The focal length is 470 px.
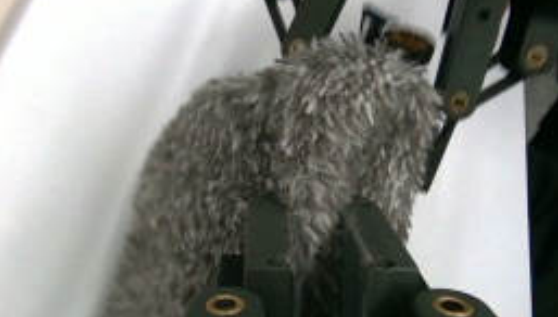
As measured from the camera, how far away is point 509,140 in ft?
0.921

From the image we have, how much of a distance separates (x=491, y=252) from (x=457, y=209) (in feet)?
0.092

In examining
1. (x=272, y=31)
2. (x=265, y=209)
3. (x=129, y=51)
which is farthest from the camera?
(x=272, y=31)

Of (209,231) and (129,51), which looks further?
(129,51)

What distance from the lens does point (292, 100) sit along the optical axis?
100 millimetres

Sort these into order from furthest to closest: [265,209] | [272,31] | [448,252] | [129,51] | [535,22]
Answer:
[272,31] > [129,51] > [448,252] > [535,22] > [265,209]

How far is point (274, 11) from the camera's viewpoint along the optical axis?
0.499 ft

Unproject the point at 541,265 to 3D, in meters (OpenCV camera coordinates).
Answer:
(0.179, 0.074, 0.319)

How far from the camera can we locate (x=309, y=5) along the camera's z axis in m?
0.143

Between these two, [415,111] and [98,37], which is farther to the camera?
[98,37]

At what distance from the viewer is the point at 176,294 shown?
0.109 metres

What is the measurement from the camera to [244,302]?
6.8 centimetres

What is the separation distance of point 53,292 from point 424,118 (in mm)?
171

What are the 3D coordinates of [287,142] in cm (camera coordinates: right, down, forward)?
(0.2, -0.3, 9.8)

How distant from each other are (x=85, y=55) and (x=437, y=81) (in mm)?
195

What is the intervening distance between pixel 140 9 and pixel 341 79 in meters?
0.217

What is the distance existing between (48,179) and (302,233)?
0.567 ft

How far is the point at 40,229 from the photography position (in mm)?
209

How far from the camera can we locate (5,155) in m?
0.224

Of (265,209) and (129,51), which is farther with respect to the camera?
(129,51)

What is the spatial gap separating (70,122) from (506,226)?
0.234 m

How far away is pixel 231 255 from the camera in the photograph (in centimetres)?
9.0

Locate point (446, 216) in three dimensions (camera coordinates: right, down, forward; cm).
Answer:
(8.8, 3.1, 24.8)
